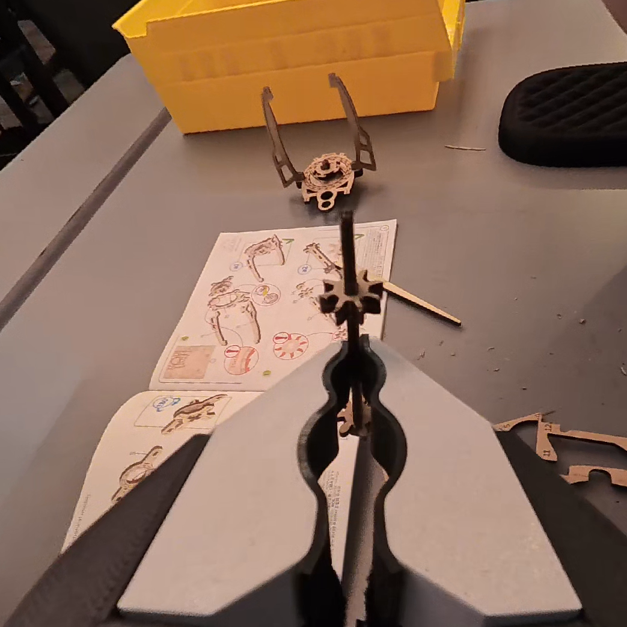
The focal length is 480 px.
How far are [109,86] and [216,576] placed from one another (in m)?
0.776

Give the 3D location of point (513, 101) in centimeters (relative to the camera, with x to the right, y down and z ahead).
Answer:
(16.8, -16.8, 41.4)

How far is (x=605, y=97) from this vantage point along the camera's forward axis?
15.22 inches

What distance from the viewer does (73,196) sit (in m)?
0.519

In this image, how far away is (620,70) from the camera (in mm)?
408

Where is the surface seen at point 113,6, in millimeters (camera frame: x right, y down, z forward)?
(-336, -518, 982)

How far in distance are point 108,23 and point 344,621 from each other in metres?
1.046

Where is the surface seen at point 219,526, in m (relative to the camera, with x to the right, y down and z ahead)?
(-0.014, 0.034, 0.074)

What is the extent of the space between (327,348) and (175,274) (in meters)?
0.283

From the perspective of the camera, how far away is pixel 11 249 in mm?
474

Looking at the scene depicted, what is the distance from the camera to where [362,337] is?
130 millimetres

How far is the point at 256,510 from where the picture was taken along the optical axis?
0.076m

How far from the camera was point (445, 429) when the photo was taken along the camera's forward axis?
0.092 m

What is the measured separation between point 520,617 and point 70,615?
0.196ft

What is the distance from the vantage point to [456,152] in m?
0.415

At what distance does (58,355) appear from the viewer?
1.157 ft
